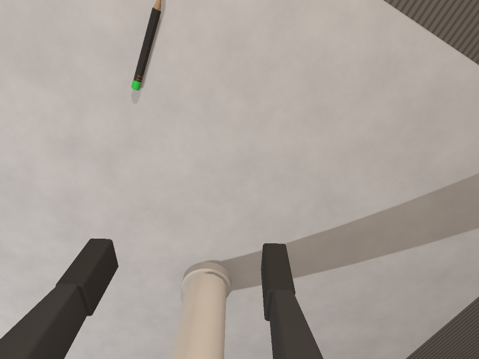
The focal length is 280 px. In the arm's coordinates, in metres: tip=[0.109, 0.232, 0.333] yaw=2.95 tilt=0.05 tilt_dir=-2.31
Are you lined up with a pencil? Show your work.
Pencil: at (146, 45)
Where the gripper would land: (220, 112)
Error right in the image ≈ -0.091 m
Error up in the image ≈ 0.082 m
Image right, in the arm's axes = (cos(yaw), sin(yaw)) = (cos(2.95), sin(2.95)) = (-0.982, 0.190)
Image up, in the arm's axes = (-sin(yaw), cos(yaw)) = (-0.190, -0.982)
Move = error right · image right + error up · image up = -0.091 · (-0.982, 0.190) + 0.082 · (-0.190, -0.982) = (0.074, -0.098) m
Target = tip + move = (0.109, 0.232) + (0.074, -0.098) = (0.183, 0.134) m
Distance to move = √(0.074² + (-0.098)²) = 0.123 m
Lined up (within 0.02 m)? 0.123 ≥ 0.02, so no
